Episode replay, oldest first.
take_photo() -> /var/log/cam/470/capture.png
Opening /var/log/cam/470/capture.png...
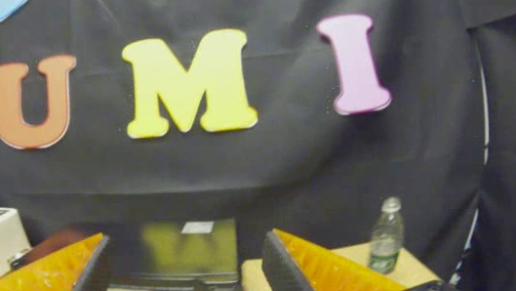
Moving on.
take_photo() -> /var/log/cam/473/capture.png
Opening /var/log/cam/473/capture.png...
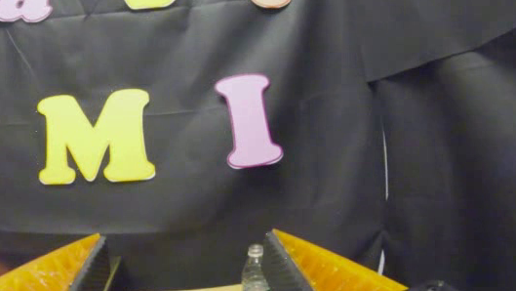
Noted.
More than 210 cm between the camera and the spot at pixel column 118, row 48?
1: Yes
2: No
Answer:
2
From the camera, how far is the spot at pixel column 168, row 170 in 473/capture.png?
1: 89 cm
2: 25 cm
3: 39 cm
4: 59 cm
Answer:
1
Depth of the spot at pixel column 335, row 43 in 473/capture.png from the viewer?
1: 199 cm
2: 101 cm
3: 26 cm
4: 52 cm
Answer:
2
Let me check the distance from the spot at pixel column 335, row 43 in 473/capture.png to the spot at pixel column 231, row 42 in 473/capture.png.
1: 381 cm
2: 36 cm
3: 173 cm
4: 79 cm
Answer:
2
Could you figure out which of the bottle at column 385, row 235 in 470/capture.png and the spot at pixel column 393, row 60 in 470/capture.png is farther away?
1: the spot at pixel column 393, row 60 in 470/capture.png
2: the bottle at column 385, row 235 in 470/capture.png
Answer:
1
